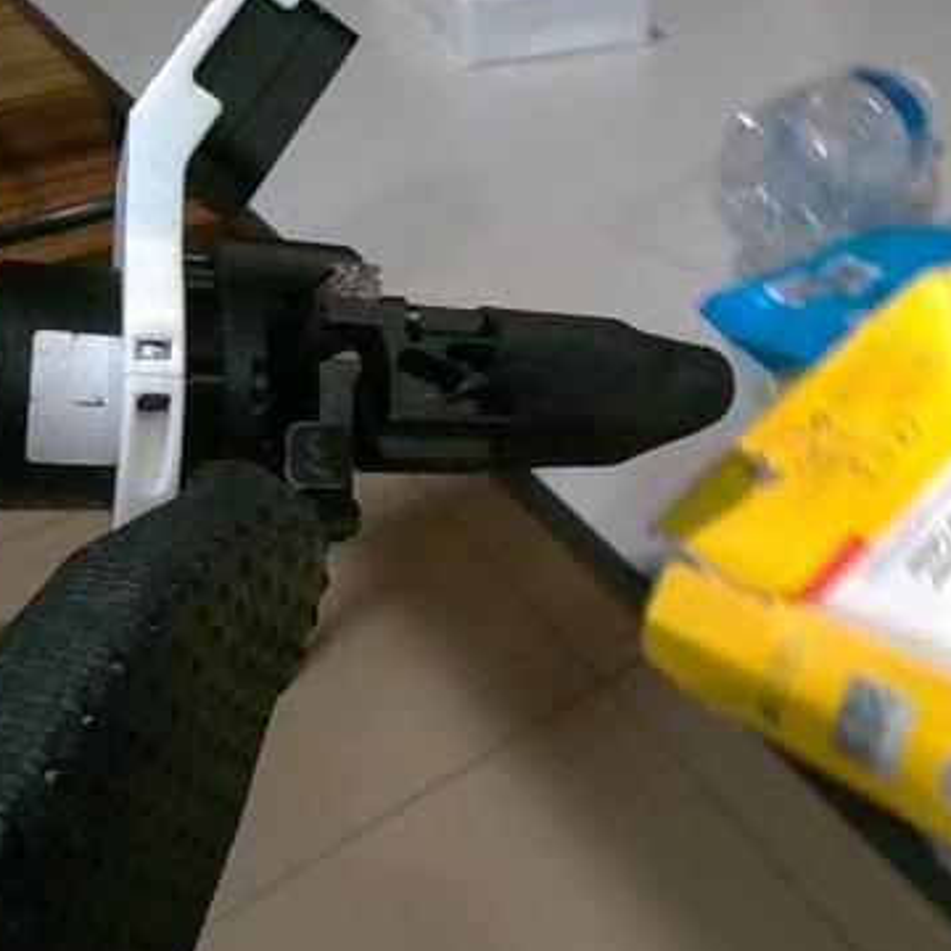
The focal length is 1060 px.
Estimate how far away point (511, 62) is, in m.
0.505
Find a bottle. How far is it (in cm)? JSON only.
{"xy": [825, 159], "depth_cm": 33.8}
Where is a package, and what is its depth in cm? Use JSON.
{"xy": [825, 614], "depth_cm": 21.0}
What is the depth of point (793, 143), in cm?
33.8
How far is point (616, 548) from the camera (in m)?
0.256
